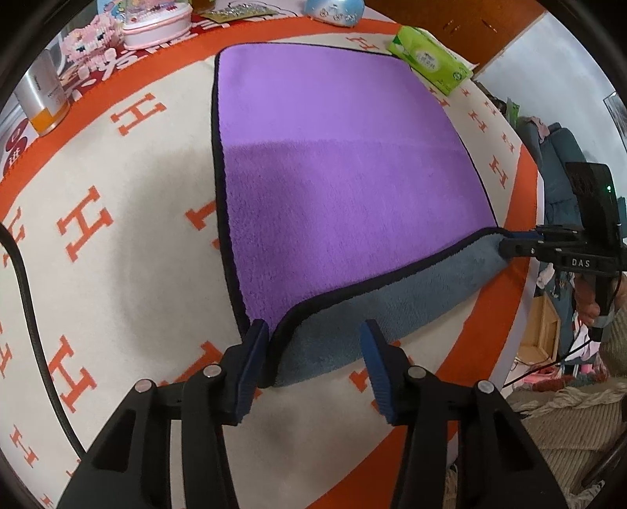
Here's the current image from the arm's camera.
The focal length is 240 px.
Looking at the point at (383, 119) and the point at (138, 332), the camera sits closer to the point at (138, 332).
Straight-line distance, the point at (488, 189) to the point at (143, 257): 37 cm.
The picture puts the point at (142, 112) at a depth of 14 cm.
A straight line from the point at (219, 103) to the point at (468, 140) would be 33 cm long.
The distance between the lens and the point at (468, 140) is 26 cm.
